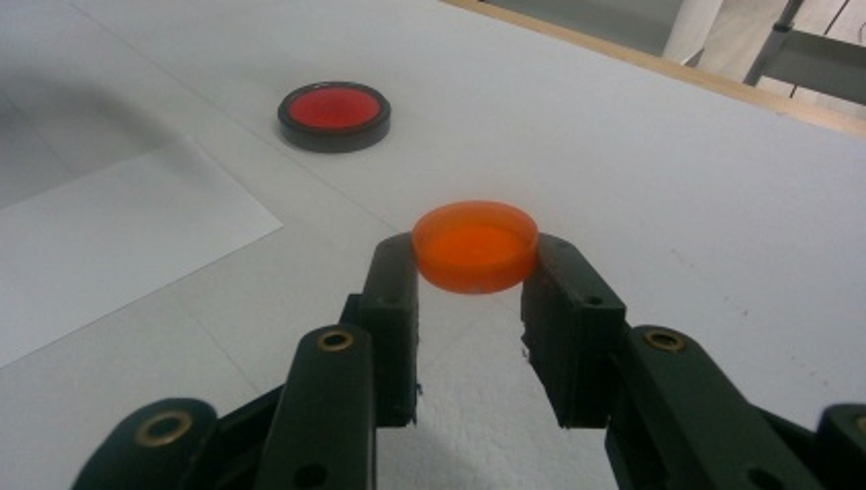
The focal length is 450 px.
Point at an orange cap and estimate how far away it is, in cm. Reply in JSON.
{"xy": [474, 246], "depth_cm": 9.9}
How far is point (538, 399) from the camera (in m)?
0.157
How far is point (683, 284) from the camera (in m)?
0.199
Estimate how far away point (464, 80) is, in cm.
33.9
